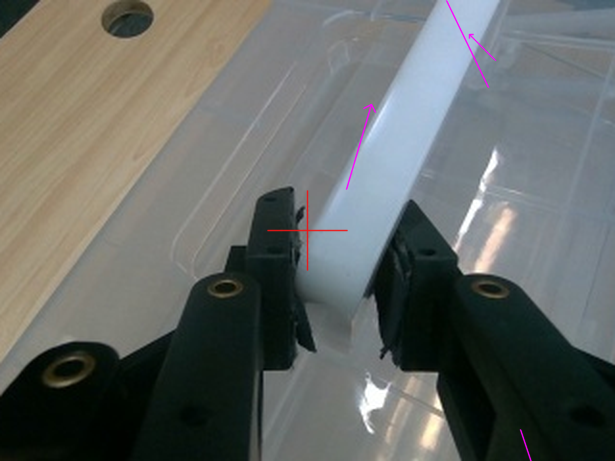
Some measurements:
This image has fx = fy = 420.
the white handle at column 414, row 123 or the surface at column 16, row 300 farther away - the surface at column 16, row 300
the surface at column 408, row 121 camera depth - 3.9 inches
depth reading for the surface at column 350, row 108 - 15.0 inches
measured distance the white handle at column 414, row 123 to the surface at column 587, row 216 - 13.1 inches
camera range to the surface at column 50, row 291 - 12.2 inches
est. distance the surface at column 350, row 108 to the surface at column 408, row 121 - 11.6 inches
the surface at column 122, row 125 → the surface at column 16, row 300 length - 6.5 inches
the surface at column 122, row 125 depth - 14.3 inches
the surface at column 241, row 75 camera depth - 15.2 inches
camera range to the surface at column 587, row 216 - 14.0 inches
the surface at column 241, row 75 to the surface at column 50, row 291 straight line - 9.6 inches
